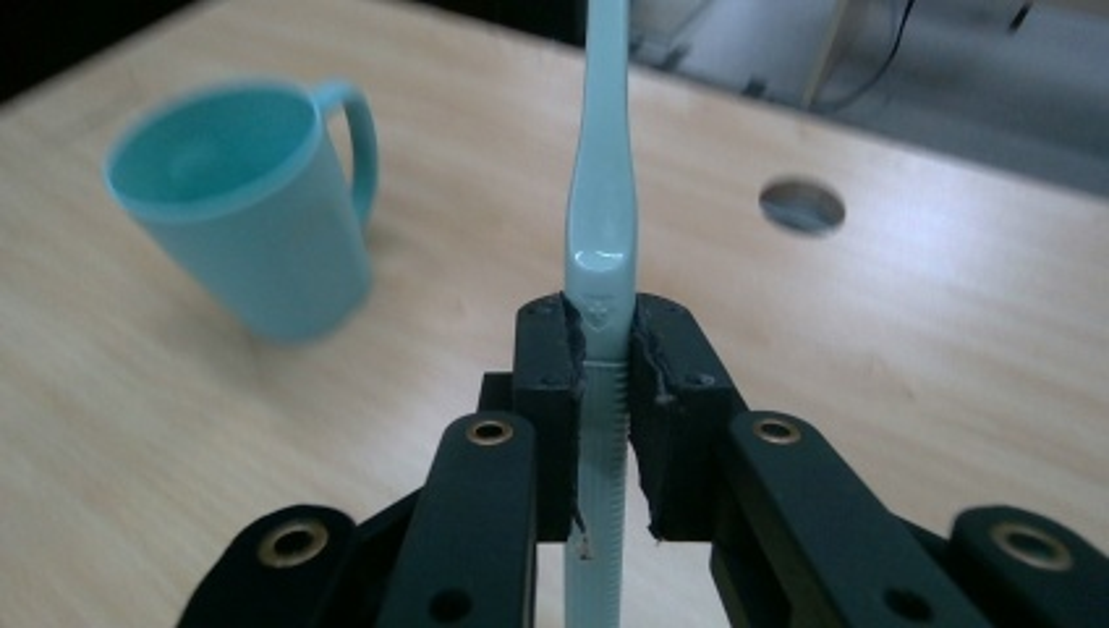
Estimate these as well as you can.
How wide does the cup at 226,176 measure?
Somewhere near 118 millimeters.
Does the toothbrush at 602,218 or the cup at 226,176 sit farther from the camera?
The cup is the farther one.
